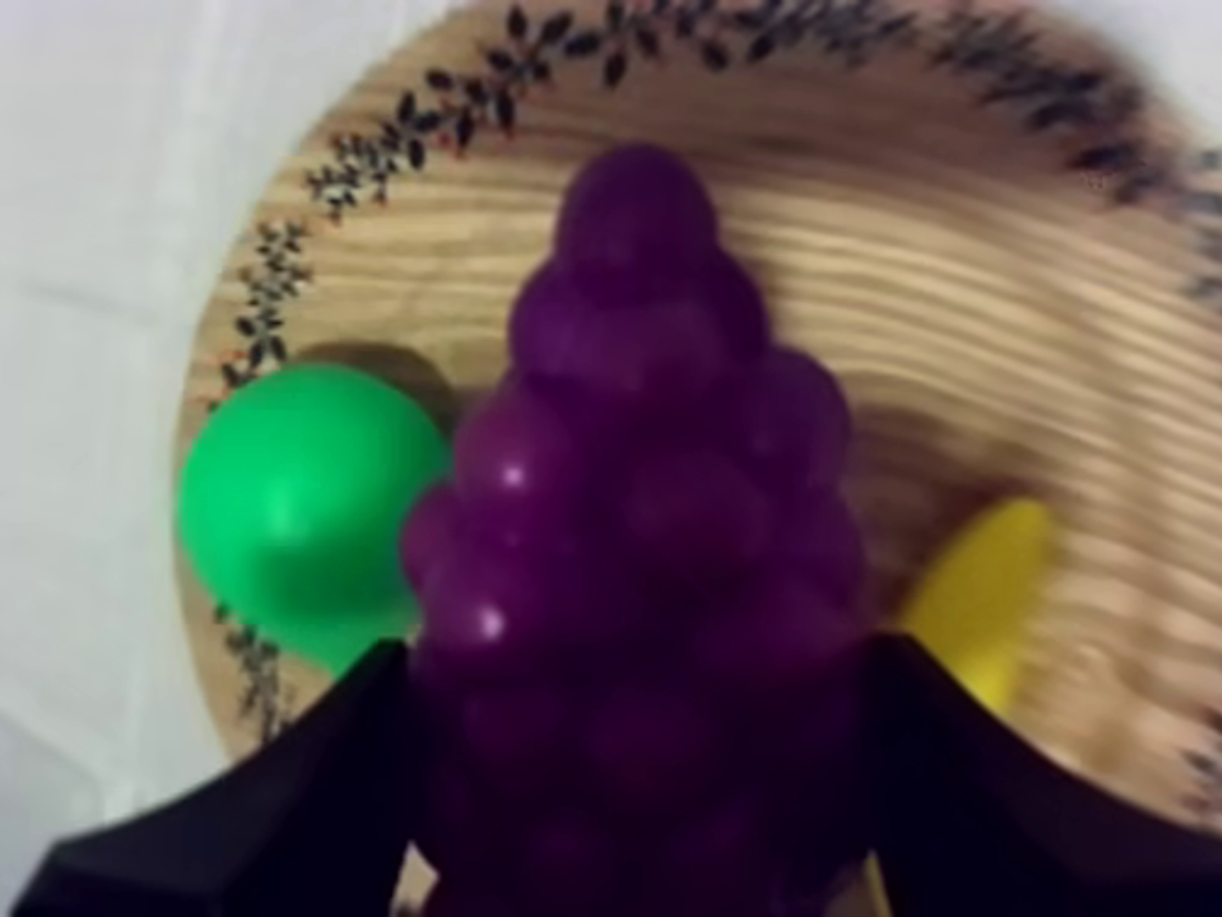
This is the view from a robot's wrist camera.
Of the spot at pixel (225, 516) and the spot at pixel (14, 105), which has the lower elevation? the spot at pixel (14, 105)
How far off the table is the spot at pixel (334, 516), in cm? 5.0 cm
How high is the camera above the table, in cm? 21.4 cm
